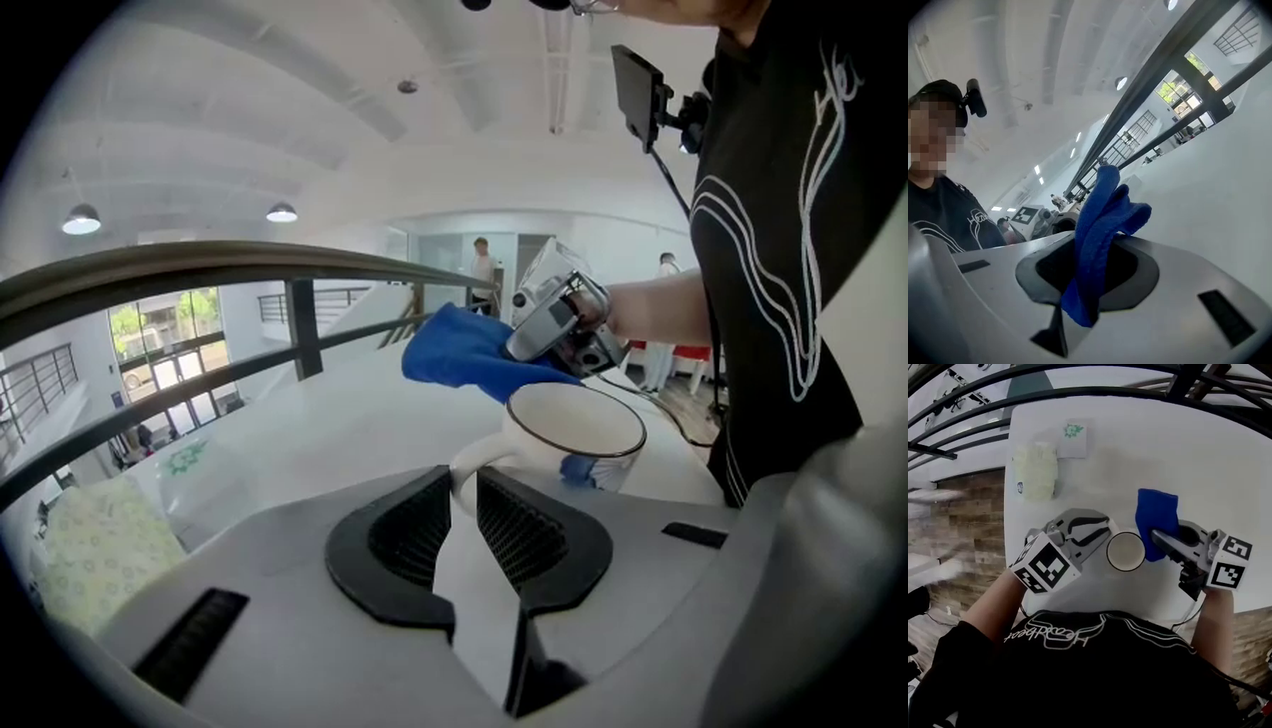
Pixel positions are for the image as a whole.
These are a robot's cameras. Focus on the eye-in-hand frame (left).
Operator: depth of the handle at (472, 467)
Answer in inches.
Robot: 4.1 in
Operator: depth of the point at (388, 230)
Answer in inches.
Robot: 160.0 in
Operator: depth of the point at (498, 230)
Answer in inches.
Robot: 173.3 in
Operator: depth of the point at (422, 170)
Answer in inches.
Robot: 112.6 in
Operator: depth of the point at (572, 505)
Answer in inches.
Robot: 2.6 in
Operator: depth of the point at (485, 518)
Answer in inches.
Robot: 3.7 in
